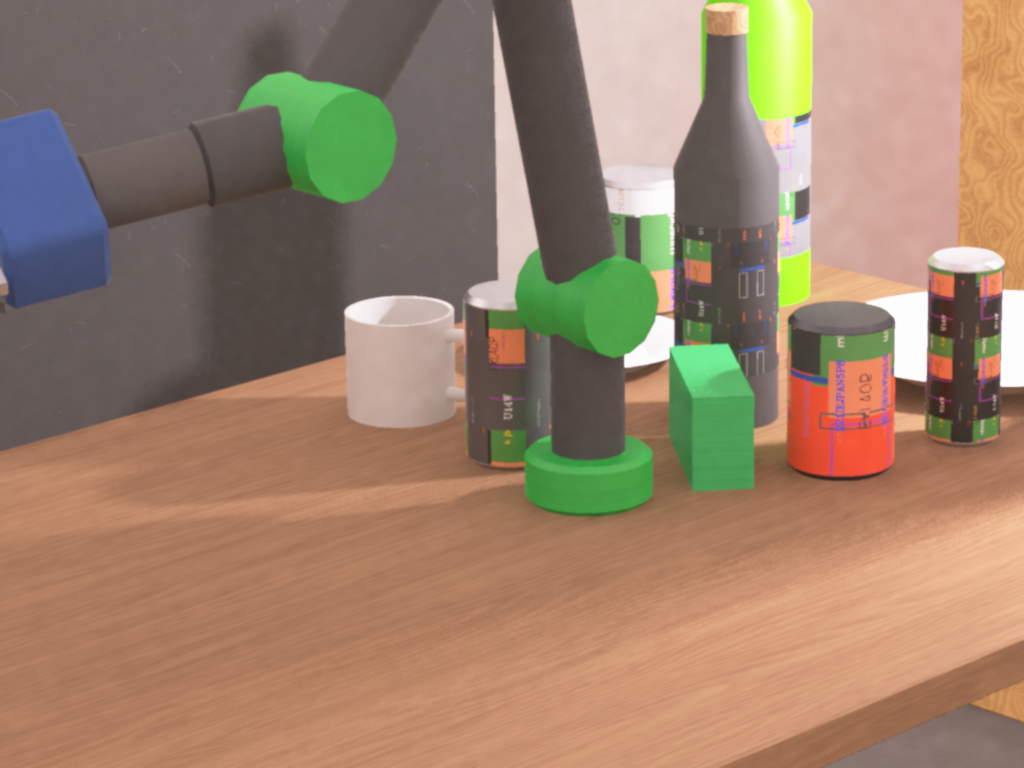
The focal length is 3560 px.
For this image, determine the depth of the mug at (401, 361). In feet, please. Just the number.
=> 8.4
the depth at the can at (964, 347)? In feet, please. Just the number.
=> 8.1
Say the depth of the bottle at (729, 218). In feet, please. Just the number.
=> 8.2
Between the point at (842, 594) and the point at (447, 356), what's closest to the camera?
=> point at (842, 594)
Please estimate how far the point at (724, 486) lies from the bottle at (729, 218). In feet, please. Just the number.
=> 0.7
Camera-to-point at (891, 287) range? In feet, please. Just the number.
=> 9.5
